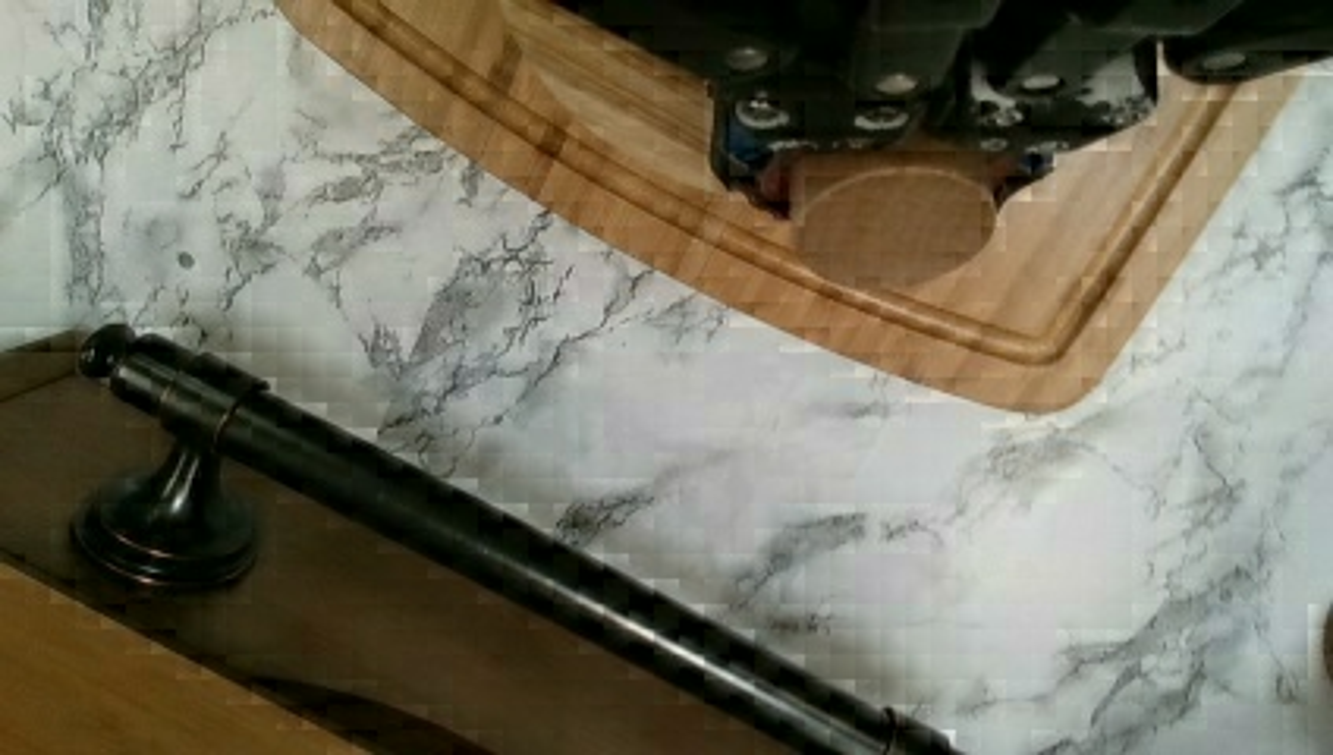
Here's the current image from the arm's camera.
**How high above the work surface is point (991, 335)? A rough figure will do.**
18 mm

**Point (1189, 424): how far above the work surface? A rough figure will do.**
0 mm

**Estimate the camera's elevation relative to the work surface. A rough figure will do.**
327 mm

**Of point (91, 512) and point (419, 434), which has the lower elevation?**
Point (419, 434)

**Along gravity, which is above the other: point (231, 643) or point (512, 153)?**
Point (231, 643)

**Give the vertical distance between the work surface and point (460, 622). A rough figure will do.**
48 mm

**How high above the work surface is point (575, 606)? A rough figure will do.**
85 mm

